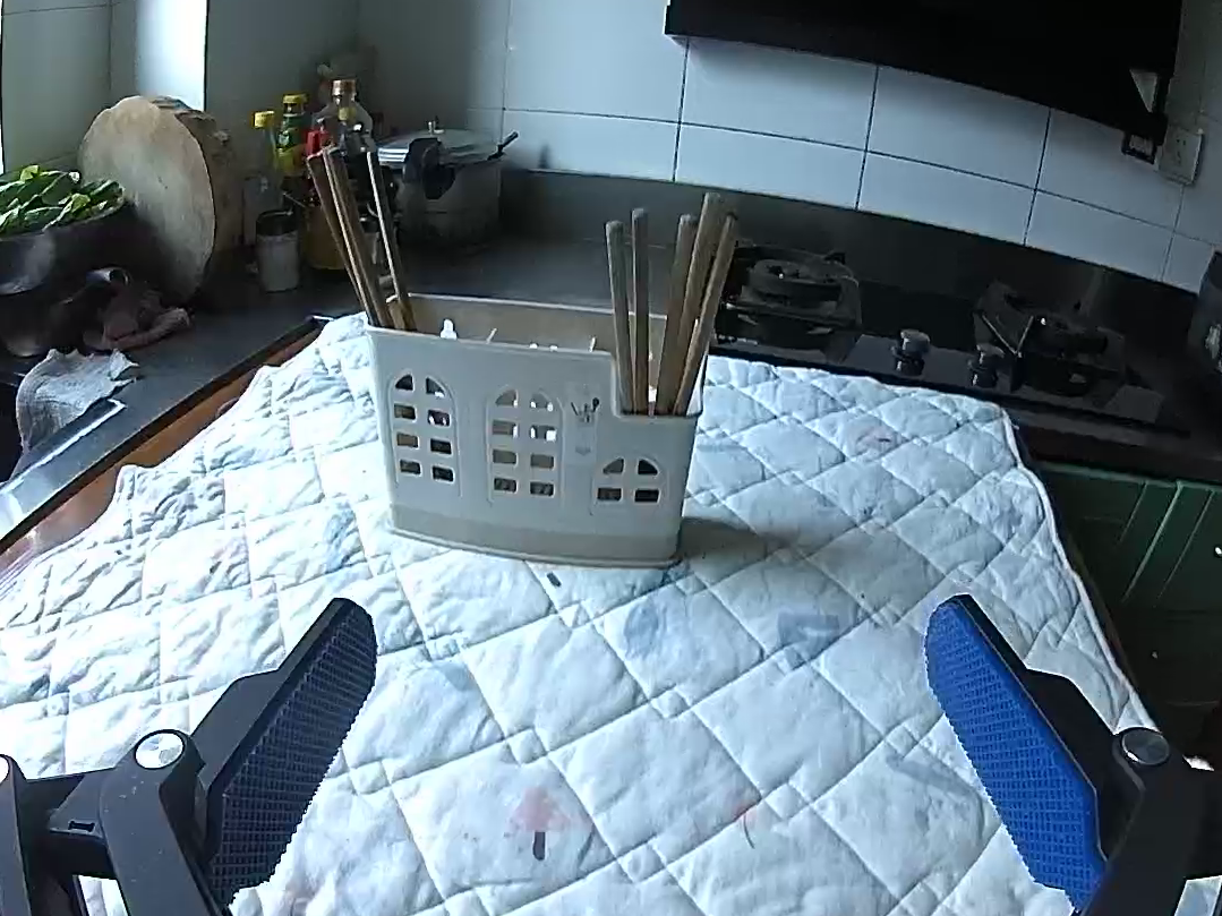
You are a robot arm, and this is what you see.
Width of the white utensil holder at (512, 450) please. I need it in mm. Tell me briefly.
Best guess: 183 mm.
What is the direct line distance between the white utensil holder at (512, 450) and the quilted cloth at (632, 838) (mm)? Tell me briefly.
~218 mm
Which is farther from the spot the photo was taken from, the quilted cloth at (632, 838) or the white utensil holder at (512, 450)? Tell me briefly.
The farther one is the white utensil holder.
